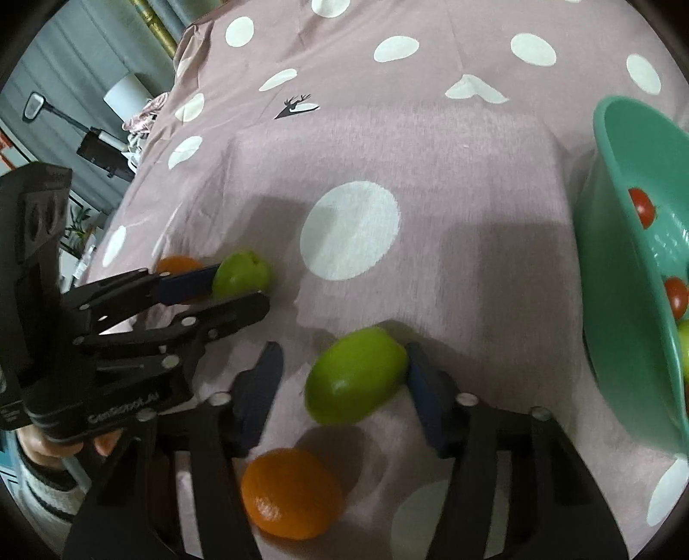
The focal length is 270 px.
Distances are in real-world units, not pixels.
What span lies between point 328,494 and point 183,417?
6.8cm

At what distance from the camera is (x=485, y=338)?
10.5 cm

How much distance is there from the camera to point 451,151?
151mm

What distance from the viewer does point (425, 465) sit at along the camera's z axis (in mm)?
95

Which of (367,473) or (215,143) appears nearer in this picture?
(367,473)

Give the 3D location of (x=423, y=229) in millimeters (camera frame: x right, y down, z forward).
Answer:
(44, -30, 144)

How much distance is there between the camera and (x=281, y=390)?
14.0 centimetres

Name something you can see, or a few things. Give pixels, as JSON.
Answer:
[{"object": "green bowl", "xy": [620, 276]}]

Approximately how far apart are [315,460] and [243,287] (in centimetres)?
10.2

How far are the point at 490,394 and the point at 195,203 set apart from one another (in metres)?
0.26

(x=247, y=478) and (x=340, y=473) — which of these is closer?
(x=247, y=478)

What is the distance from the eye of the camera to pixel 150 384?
70mm

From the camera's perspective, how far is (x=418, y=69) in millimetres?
234

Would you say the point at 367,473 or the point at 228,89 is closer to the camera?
the point at 367,473

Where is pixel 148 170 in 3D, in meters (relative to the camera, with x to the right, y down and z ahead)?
(-0.365, -0.205, 0.356)

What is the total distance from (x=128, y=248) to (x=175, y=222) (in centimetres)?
16.9

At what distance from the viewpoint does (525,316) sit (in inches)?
3.73

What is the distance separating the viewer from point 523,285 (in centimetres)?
10.0
